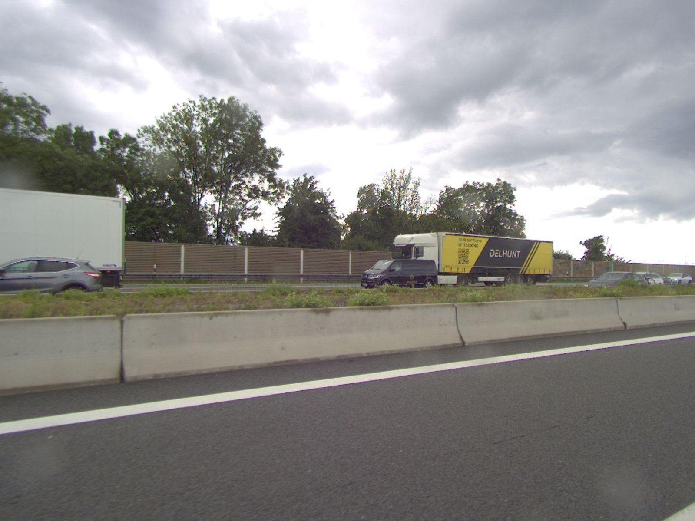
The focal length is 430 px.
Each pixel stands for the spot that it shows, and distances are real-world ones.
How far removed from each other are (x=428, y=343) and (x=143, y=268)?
14.1m

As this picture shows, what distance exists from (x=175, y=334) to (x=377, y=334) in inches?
133

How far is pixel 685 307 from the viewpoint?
1406 centimetres

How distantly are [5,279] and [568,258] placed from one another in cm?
6143

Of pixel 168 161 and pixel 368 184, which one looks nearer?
pixel 168 161

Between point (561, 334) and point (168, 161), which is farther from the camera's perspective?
point (168, 161)

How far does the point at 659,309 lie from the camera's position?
13.1 meters

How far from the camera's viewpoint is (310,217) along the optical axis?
133 feet

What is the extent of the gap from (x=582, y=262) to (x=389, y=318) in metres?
61.3

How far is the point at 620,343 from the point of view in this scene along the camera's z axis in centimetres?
892

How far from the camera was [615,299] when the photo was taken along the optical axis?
1193 cm

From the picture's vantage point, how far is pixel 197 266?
3232 centimetres

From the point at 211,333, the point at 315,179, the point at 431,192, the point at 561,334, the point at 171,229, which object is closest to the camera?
the point at 211,333

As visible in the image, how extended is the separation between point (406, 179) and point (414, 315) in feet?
139

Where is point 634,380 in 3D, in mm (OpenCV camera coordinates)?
(3918, 1577, 5996)

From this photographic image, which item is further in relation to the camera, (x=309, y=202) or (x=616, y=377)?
(x=309, y=202)

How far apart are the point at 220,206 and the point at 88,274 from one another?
27.7 meters

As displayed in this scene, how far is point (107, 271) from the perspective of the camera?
14063 mm

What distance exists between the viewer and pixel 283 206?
40219 millimetres

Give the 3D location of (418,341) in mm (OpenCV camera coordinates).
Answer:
(1304, 1425, 7891)

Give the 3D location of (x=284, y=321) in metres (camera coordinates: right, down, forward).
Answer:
(-0.97, 0.91, 6.56)

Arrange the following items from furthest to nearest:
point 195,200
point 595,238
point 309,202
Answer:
point 595,238, point 309,202, point 195,200

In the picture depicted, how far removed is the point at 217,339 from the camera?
6013mm
